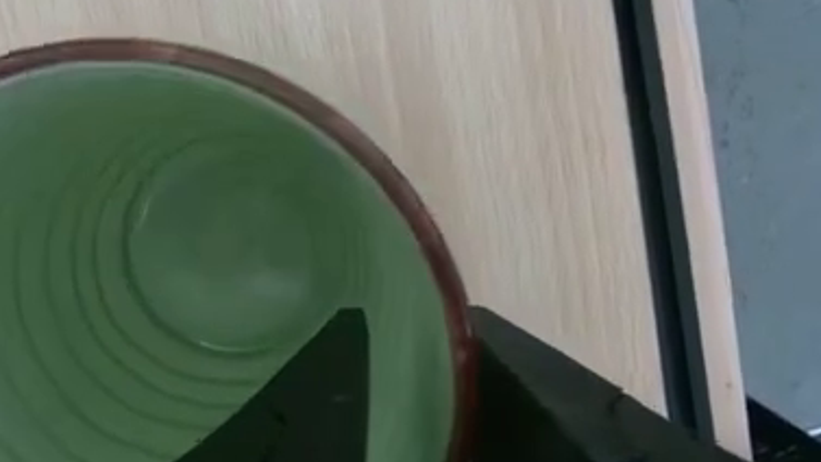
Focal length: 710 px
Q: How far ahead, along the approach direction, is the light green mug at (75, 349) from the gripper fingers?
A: Roughly 3.1 centimeters
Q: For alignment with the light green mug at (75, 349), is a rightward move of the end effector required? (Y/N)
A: N
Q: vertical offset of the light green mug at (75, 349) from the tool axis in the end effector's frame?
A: 2.3 centimeters down
